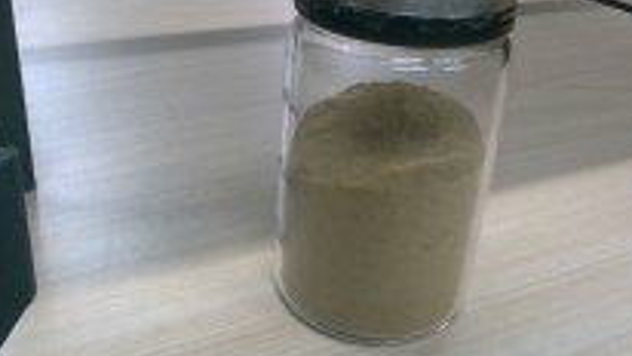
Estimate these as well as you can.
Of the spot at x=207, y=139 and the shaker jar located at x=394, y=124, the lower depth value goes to the shaker jar located at x=394, y=124.
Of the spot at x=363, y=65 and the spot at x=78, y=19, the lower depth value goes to the spot at x=363, y=65.
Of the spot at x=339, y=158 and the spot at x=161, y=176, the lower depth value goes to the spot at x=339, y=158.
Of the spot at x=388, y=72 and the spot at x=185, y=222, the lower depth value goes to the spot at x=388, y=72.
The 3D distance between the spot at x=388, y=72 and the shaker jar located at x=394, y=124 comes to 14 mm.
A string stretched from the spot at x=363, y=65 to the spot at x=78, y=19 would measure 348 mm.
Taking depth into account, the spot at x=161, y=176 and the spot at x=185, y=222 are 37 mm apart.
